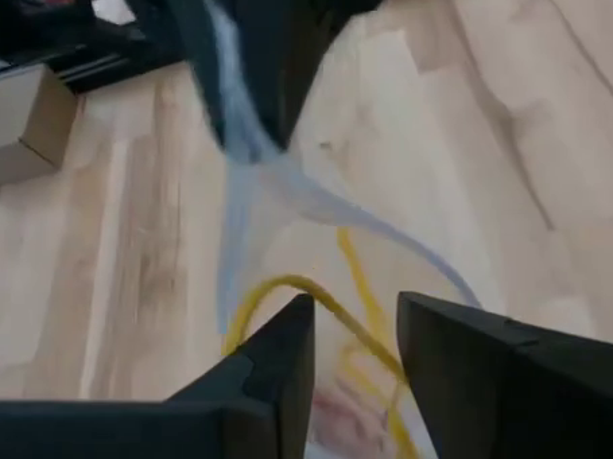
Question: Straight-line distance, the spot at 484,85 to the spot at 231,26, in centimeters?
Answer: 33.7 centimeters

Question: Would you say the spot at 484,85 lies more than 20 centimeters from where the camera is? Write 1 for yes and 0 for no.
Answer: 1

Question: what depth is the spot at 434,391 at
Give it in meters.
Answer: 0.076 meters

